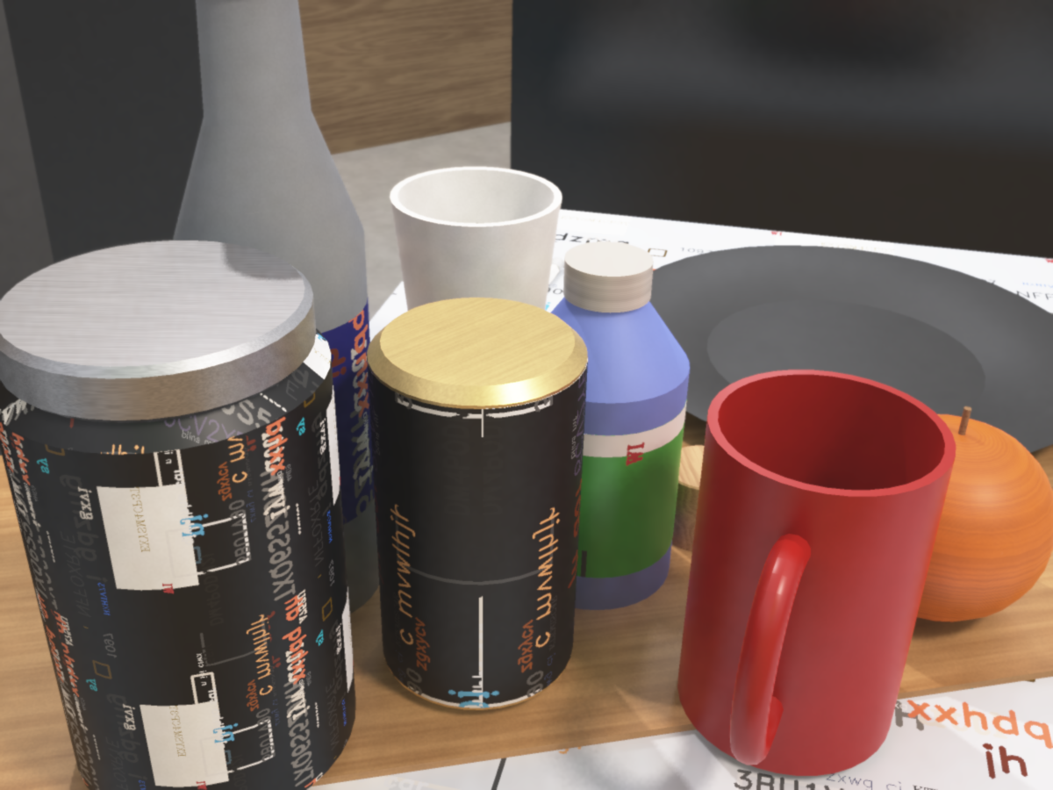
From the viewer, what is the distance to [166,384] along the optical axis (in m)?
0.264

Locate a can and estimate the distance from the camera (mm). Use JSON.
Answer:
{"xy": [477, 497], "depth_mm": 334}

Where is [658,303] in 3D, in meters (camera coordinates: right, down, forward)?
(0.072, -0.050, 0.627)

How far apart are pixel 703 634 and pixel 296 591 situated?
0.420 feet

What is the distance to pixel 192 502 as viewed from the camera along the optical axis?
0.277 metres

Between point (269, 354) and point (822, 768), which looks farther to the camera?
point (822, 768)

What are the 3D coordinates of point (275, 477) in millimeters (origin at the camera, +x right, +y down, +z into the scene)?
(-63, 21, 289)

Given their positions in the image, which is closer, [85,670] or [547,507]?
[85,670]

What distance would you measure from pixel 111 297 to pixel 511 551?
13.4 centimetres

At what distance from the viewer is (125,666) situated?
0.300 meters

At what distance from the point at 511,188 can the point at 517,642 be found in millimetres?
239

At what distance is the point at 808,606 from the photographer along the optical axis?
0.327m

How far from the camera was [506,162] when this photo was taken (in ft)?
10.123

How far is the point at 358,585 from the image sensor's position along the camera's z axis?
0.419m

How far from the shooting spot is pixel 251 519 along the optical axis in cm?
28.8

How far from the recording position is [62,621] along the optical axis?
30.3cm

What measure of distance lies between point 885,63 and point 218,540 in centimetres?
73.2

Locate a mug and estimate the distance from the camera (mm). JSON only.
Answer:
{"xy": [834, 553], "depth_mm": 317}

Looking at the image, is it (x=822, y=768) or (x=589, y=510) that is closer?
(x=822, y=768)
